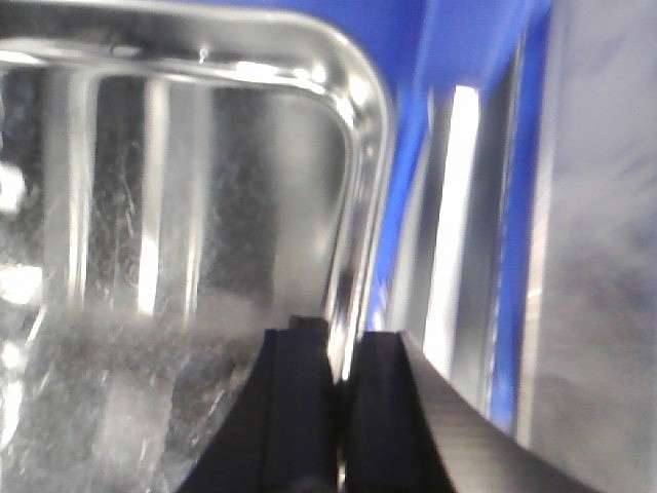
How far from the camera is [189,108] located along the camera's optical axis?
18.2cm

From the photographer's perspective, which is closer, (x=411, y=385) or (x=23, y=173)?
(x=411, y=385)

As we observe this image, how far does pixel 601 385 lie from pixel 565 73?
10.8 centimetres

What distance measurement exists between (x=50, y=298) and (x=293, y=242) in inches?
3.47

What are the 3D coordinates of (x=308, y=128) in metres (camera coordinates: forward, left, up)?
(0.177, 0.007, 0.035)

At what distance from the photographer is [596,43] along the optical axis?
0.182 metres

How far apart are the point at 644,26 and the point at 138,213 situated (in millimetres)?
192

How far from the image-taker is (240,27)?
0.550ft

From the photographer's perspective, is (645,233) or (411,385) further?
(645,233)

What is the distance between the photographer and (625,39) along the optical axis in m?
0.182

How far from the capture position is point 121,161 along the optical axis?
183 millimetres

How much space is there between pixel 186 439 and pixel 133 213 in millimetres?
80

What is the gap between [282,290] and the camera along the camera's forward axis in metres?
0.175

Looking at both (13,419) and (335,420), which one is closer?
(335,420)

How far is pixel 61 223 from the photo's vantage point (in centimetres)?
18.3

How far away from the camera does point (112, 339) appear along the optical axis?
0.587 feet

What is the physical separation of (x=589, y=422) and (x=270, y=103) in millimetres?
152

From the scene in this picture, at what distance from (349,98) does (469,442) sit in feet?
0.407

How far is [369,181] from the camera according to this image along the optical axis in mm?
170

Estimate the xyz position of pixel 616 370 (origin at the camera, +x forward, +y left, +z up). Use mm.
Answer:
(171, -96, -47)

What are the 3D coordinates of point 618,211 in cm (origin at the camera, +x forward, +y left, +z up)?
(17.6, -10.0, 0.6)
